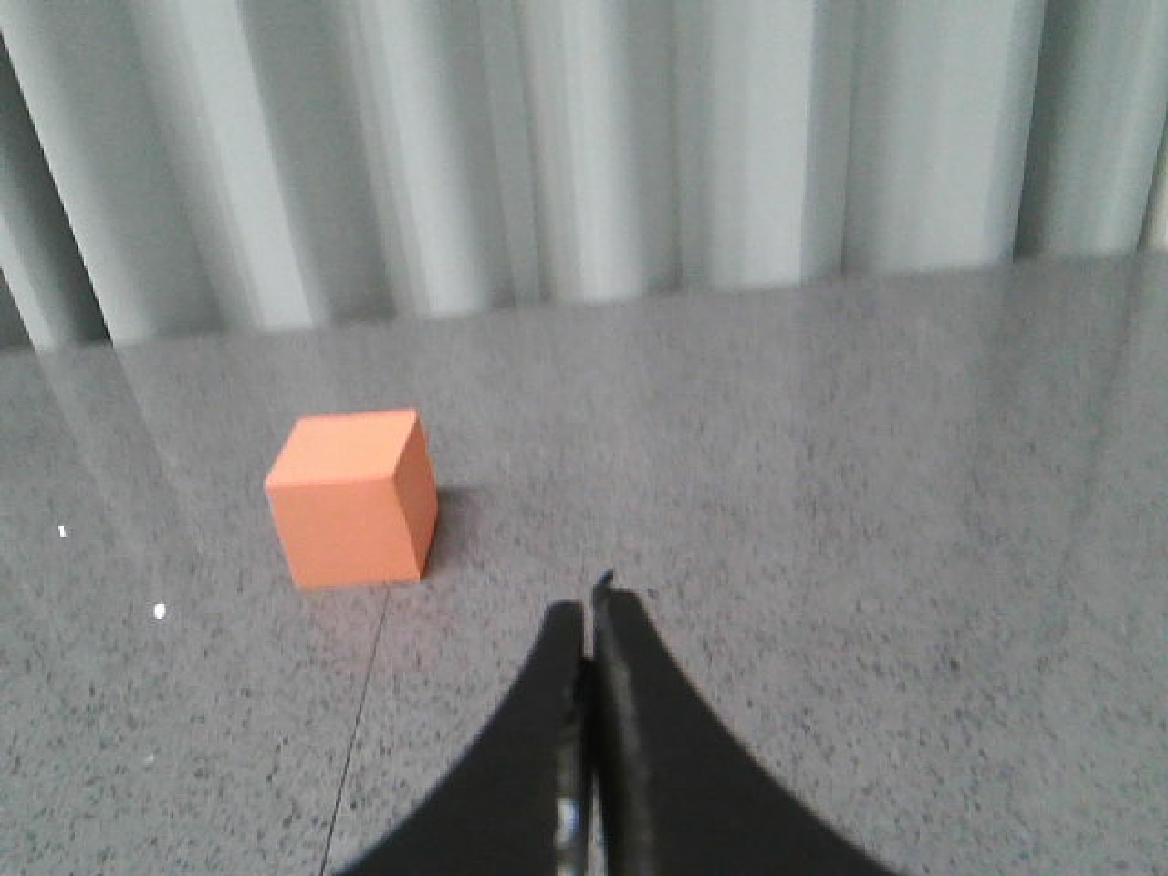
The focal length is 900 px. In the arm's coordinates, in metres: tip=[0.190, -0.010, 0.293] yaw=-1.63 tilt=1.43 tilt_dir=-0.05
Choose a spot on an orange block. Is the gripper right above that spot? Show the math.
Orange block: pixel (356, 497)
Where the gripper would land: below the image
Gap right in the image ≈ -0.118 m
Gap up in the image ≈ 0.253 m
Image right, in the arm's axes = (cos(yaw), sin(yaw)) = (cos(-1.63), sin(-1.63)) = (-0.059, -0.998)
Image up, in the arm's axes = (-sin(yaw), cos(yaw)) = (0.998, -0.059)
Move = gap right * image right + gap up * image up = -0.118 * (-0.059, -0.998) + 0.253 * (0.998, -0.059) = (0.259, 0.103) m
Goal = tip + move = (0.190, -0.010) + (0.259, 0.103) = (0.449, 0.093) m
Distance to move = sqrt(0.259^2 + 0.103^2) = 0.279 m
Lined up (within 0.02 m)? 0.279 >= 0.02, so no
